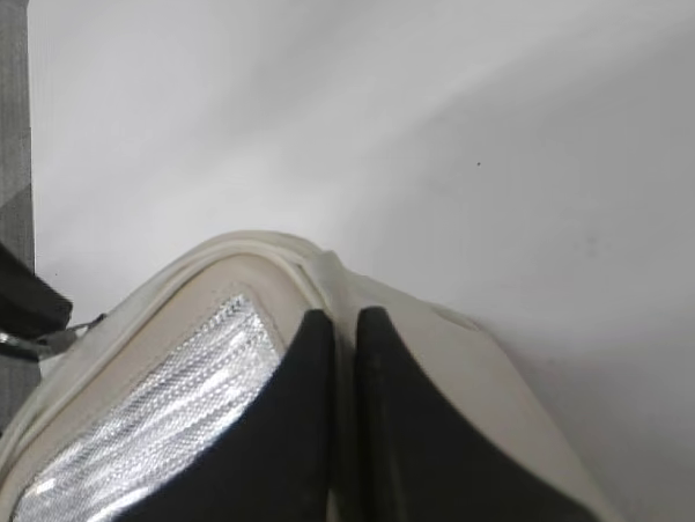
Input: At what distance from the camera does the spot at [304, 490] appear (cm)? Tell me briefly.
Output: From where the picture was taken, the spot at [304, 490] is about 6.3 centimeters away.
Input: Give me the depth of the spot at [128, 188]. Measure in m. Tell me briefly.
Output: The estimated depth of the spot at [128, 188] from the camera is 0.368 meters.
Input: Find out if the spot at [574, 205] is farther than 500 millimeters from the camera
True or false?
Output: False
